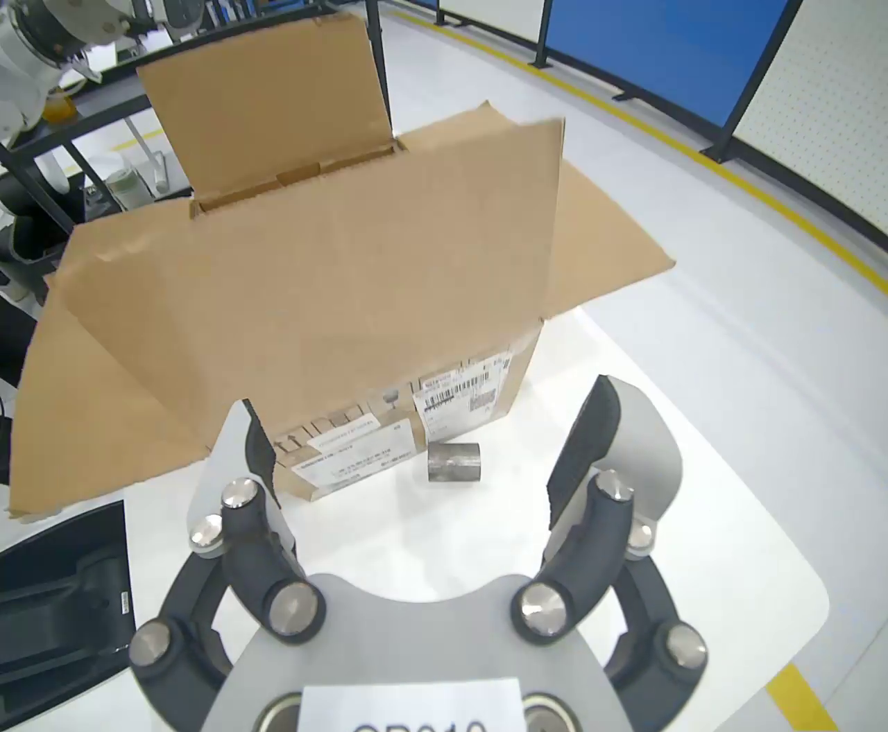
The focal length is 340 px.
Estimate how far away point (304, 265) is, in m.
0.15
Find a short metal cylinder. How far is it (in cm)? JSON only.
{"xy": [455, 464], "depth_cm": 31.0}
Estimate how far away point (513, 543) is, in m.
0.31
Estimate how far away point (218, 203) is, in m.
0.35
